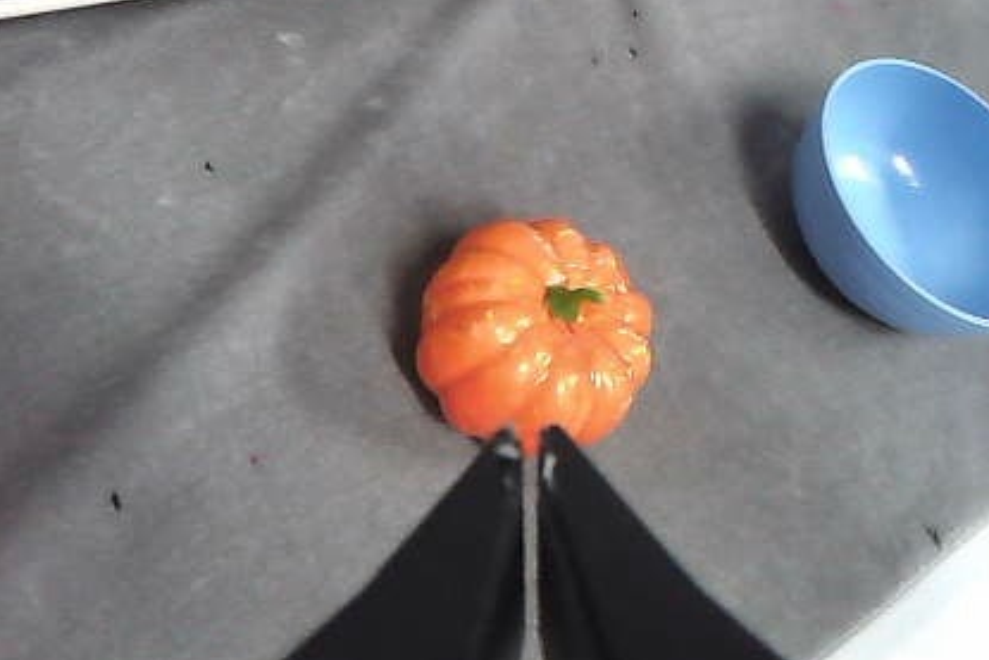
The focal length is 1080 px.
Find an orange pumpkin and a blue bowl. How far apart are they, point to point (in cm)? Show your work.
Orange pumpkin: pixel (532, 330), depth ≈ 35.1 cm
Blue bowl: pixel (930, 213), depth ≈ 53.0 cm
Gap across the image ≈ 19.8 cm
Depth gap = 53.0 − 35.1 = 17.9 cm
Total distance = √(gap across the image² + depth gap²) = √(19.8² + 17.9²) = 26.7 cm
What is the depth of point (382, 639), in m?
0.077
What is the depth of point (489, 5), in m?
0.482
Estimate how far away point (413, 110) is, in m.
0.435
